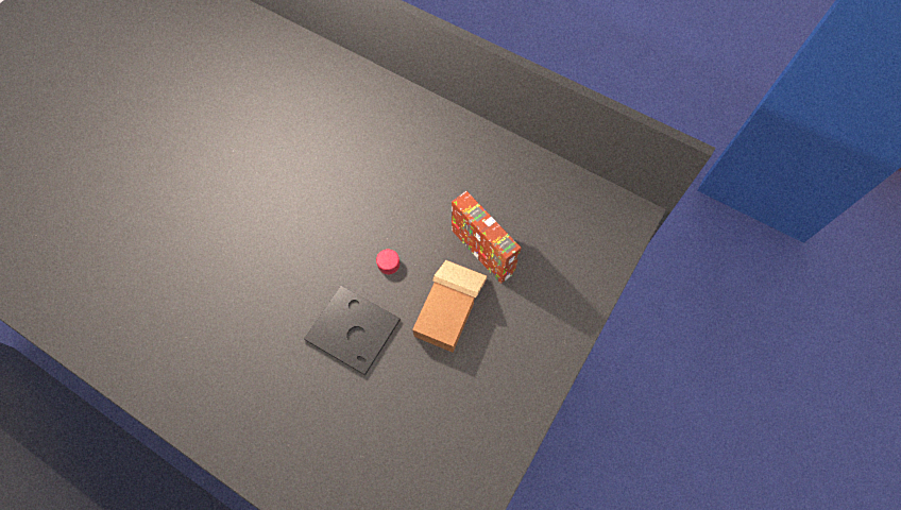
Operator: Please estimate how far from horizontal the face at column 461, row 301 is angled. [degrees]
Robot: 0
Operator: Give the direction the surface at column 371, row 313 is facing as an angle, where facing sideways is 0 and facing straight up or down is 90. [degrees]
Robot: 90
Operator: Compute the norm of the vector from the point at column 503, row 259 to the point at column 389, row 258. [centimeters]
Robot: 22.9
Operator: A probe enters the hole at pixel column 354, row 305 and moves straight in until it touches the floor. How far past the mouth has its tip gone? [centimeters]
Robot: 0.6
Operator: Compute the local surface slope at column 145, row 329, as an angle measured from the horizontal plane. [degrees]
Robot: 0
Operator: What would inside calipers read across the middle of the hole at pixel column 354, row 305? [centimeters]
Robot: 2.2
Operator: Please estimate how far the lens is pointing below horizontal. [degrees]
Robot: 66
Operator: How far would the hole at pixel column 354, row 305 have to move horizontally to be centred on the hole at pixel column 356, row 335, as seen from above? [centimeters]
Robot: 5.9
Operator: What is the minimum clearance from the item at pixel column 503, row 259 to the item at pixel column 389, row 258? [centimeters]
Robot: 12.2
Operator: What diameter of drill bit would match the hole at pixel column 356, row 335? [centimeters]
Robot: 3.5
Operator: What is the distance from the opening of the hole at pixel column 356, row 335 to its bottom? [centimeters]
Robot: 0.8
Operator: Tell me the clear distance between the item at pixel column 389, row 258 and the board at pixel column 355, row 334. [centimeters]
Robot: 6.4
